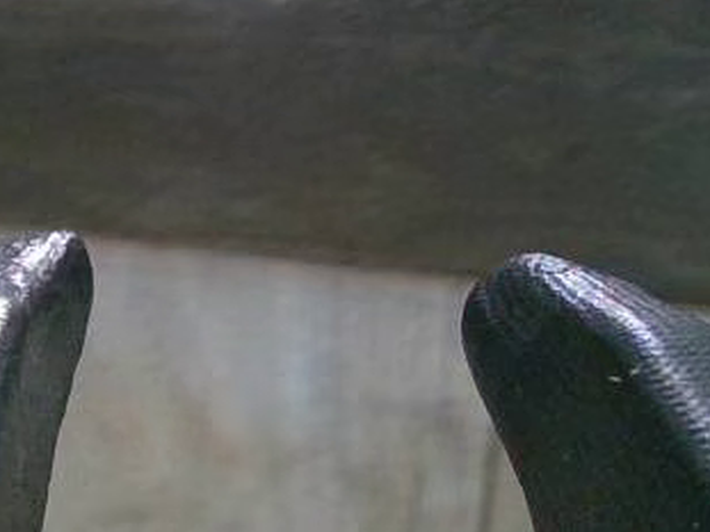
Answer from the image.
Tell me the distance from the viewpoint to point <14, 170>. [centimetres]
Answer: Approx. 23.6 centimetres.
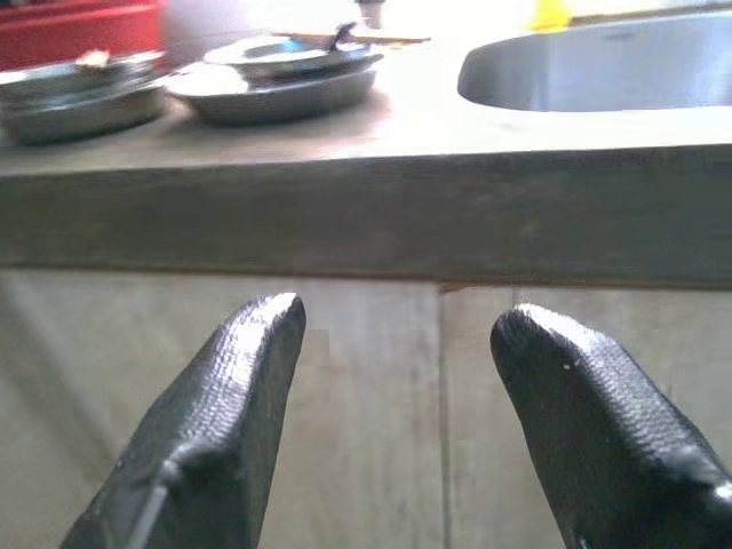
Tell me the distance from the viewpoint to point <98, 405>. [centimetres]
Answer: Approx. 53.4 centimetres.
